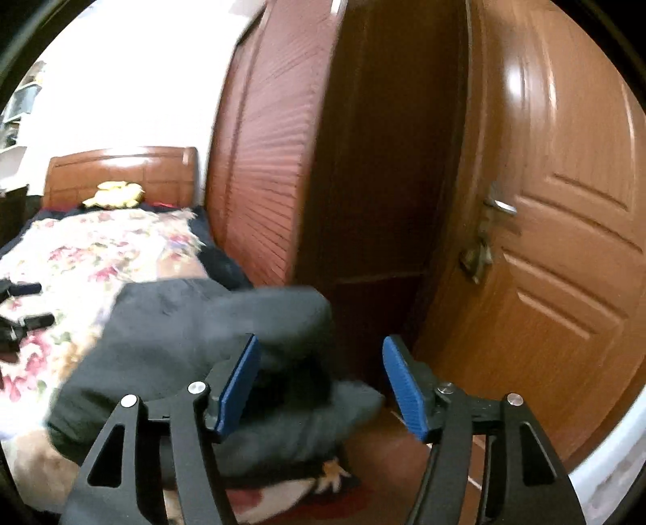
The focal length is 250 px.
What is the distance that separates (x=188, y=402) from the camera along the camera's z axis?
0.199 ft

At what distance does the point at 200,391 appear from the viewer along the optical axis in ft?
0.221

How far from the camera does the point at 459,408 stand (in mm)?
61

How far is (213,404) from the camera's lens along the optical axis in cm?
6.5

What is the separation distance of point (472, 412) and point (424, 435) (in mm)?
19

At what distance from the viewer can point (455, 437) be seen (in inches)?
1.95

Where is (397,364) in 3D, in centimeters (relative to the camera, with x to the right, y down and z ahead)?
(3.0, 3.9, 9.4)

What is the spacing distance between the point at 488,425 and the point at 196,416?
0.297 ft

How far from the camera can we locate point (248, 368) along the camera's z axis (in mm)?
94

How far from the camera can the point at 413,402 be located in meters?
0.073

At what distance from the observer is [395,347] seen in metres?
0.102

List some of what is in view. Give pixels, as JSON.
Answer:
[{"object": "garment", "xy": [194, 343]}, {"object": "wooden door", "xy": [565, 242]}, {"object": "metal handle", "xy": [499, 204]}]

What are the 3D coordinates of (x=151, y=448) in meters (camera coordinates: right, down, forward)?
(-0.055, 0.057, 0.050)
